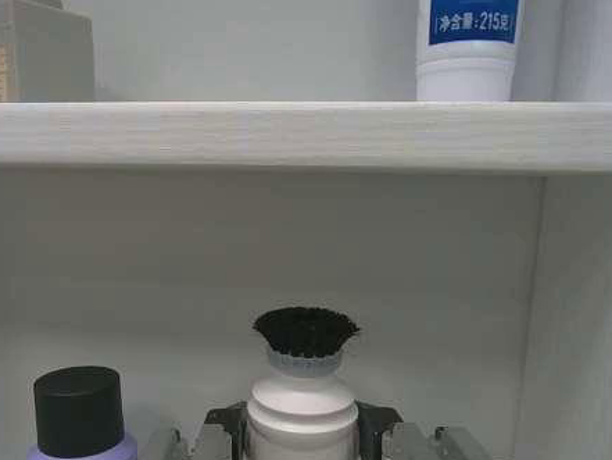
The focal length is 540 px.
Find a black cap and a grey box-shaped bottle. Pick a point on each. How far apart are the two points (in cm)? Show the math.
Black cap: at (78, 398), depth ≈ 20.8 cm
Grey box-shaped bottle: at (35, 50), depth ≈ 19.3 cm
Difference across the image ≈ 12.8 cm
Depth difference = 20.8 − 19.3 = 1.5 cm
Straight-line distance = √(difference across the image² + depth difference²) = √(12.8² + 1.5²) = 12.9 cm
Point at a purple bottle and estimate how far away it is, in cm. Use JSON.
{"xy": [83, 450], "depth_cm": 21.2}
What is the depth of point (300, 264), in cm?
25.0
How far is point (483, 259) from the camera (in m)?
0.237
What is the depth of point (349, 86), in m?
0.231
